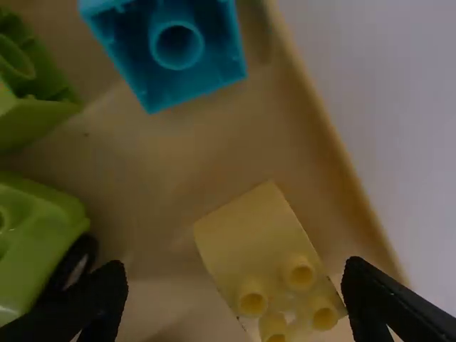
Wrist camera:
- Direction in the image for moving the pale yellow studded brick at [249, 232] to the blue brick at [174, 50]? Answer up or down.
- up
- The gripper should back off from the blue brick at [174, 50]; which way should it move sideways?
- right
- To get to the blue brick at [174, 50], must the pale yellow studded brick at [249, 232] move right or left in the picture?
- left
